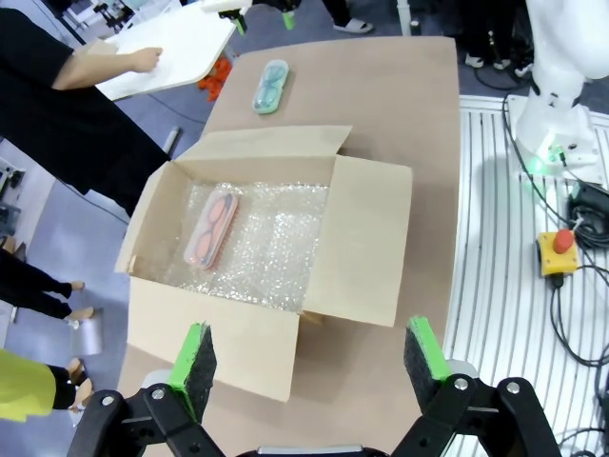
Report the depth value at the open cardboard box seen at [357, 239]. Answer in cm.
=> Estimated at 47.1 centimetres.
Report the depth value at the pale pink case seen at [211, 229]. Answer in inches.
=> Roughly 25.4 inches.
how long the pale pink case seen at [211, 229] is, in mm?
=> It measures roughly 156 millimetres.
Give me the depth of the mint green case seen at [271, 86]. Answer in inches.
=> Its depth is about 30.2 inches.
